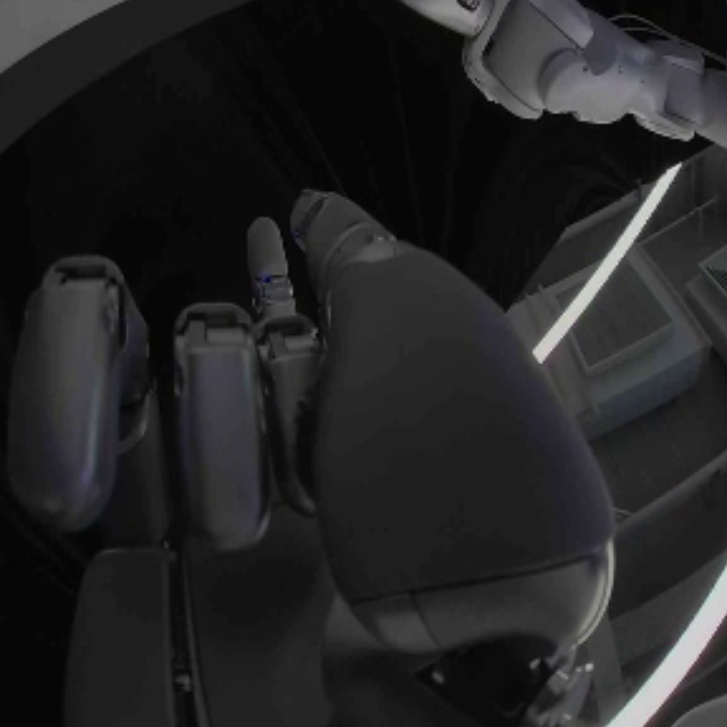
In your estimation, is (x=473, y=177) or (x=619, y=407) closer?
(x=473, y=177)

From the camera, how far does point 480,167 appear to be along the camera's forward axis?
3.226 feet

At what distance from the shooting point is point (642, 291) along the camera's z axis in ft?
6.99

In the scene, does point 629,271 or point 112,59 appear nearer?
point 112,59

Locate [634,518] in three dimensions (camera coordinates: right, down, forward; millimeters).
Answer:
(1711, 868, 1722)

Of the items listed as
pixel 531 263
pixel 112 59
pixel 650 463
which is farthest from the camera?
pixel 650 463

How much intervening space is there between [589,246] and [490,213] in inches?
78.99

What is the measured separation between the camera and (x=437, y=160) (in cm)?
94.0

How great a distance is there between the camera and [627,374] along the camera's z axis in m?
2.00

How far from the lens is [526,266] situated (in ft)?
4.14

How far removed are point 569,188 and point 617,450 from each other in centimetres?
192.8

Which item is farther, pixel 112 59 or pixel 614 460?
pixel 614 460

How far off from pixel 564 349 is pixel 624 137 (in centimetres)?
143.4

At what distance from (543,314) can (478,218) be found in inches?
60.28

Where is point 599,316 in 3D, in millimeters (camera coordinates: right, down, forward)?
(1786, -219, 2199)

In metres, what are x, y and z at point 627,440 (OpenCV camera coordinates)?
(2.017, 0.555, 2.165)

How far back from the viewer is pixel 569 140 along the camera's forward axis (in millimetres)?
974

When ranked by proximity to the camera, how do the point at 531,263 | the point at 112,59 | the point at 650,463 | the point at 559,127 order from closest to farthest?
the point at 112,59, the point at 559,127, the point at 531,263, the point at 650,463

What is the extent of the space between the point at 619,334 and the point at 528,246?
5.063 ft

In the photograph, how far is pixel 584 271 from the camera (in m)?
2.33

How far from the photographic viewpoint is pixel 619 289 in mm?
2212

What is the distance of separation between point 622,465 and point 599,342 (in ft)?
2.56

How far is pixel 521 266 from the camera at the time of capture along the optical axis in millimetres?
1256
